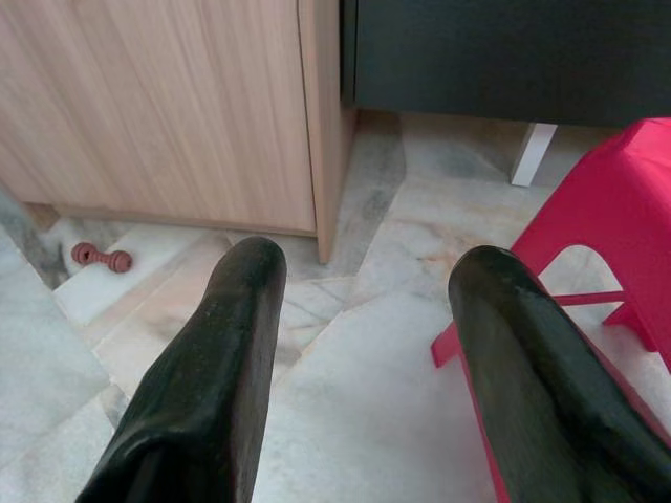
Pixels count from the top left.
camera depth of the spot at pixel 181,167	61.7 cm
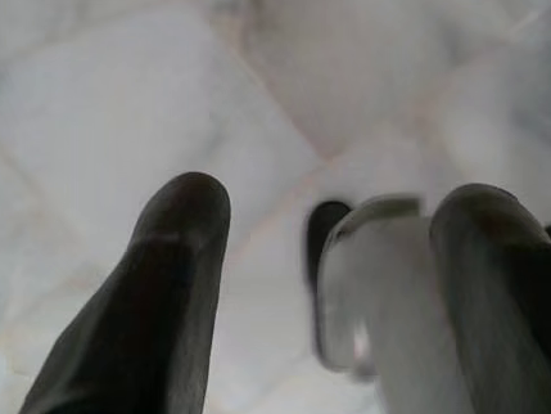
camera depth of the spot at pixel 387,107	60.8 cm
